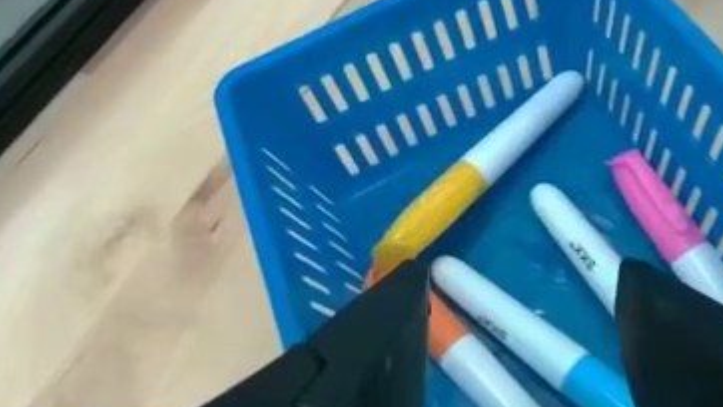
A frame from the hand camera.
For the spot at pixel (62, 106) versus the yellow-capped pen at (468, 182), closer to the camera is the yellow-capped pen at (468, 182).
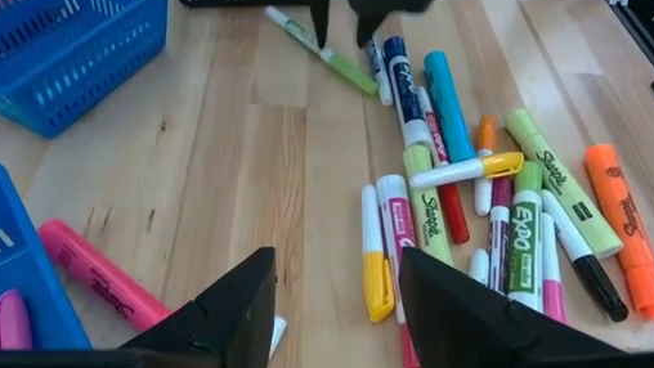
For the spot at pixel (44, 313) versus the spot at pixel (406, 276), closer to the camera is the spot at pixel (406, 276).
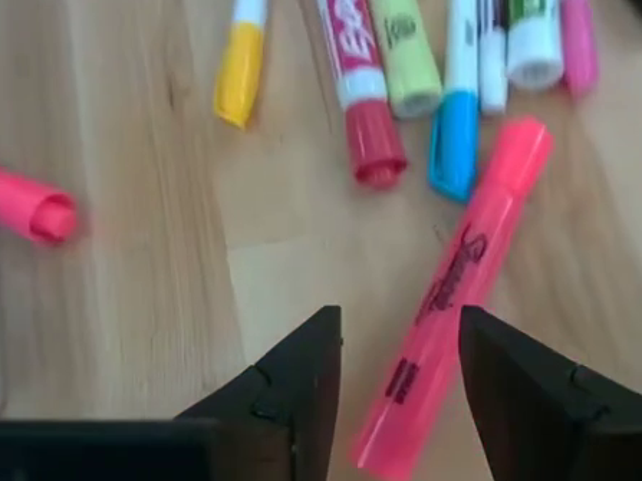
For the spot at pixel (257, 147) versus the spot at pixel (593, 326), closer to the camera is the spot at pixel (593, 326).
